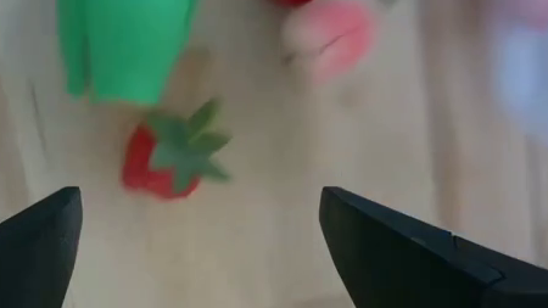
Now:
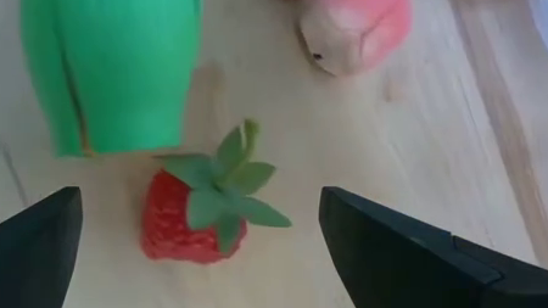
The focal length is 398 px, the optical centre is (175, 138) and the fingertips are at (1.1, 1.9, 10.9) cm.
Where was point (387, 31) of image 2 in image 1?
[343, 48]
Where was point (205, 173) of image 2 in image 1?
[176, 132]
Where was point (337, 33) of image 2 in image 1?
[302, 43]
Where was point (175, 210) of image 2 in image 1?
[146, 152]
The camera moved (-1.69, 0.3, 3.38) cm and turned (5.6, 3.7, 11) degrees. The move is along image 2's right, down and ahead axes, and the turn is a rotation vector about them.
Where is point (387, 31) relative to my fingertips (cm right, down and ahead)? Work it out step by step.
Match in image 1: (343, 48)
Lens distortion: small
Without the rotation = (343, 48) rotated by (-5.6, -3.7, -11) degrees = (295, 63)
Parallax in x = 295 - 387 = -92 px
Pixels from centre = 295 - 175 = 120 px
Depth = (focal length · move right - pixels from centre · move ahead) / parallax = (398 · (-1.69) - 120 · 3.38) / (-92) = (-672.62 - 405.6) / (-92) = -1078.22 / (-92) = 11.7 cm
Right of the camera = (x - centre x) · depth / focal length = (387 - 175) · 11.7 / 398 = 6.2 cm
Down from the camera = (y - centre y) · depth / focal length = (31 - 138) · 11.7 / 398 = -3.1 cm
From the fingertips = (right, down, depth) - fingertips = (6.2, -3.1, 11.7) - (1.1, 1.9, 10.9) = (5.1, -5.0, 0.8) cm
Between the fingers? no
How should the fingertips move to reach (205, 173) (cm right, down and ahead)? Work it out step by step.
Match in image 1: (176, 132)
Lens distortion: small
Without the rotation = (176, 132) rotated by (-5.6, -3.7, -11) degrees = (153, 173)
Parallax in x = 153 - 205 = -52 px
Pixels from centre = 153 - 175 = -22 px
Depth = (focal length · move right - pixels from centre · move ahead) / parallax = (398 · (-1.69) - (-22) · 3.38) / (-52) = (-672.62 - (-74.36)) / (-52) = -598.26 / (-52) = 11.5 cm
Right of the camera = (x - centre x) · depth / focal length = (205 - 175) · 11.5 / 398 = 0.9 cm
Down from the camera = (y - centre y) · depth / focal length = (173 - 138) · 11.5 / 398 = 1.0 cm
From the fingertips = (right, down, depth) - fingertips = (0.9, 1.0, 11.5) - (1.1, 1.9, 10.9) = (-0.2, -0.9, 0.6) cm
Between the fingers? maybe
